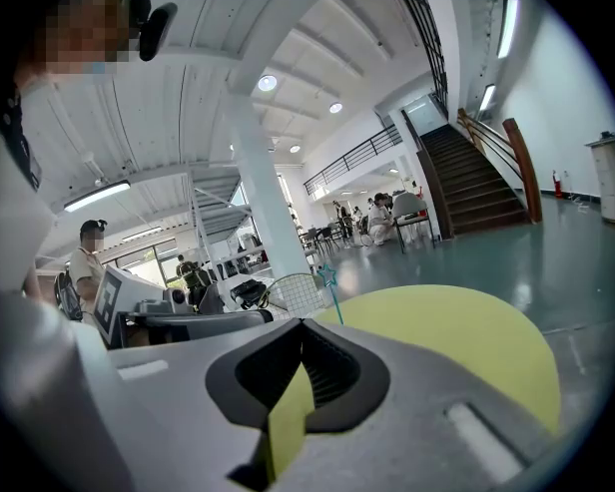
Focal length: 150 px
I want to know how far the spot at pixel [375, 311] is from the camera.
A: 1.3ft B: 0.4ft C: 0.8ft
A

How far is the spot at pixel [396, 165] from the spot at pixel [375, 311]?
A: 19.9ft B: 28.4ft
A

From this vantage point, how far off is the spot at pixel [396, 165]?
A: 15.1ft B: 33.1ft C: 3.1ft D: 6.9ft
A

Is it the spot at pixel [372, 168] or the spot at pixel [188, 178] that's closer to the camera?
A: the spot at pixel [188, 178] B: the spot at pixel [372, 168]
A

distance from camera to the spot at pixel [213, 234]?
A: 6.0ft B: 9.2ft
A

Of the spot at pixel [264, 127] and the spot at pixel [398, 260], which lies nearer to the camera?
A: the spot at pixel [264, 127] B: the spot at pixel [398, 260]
B

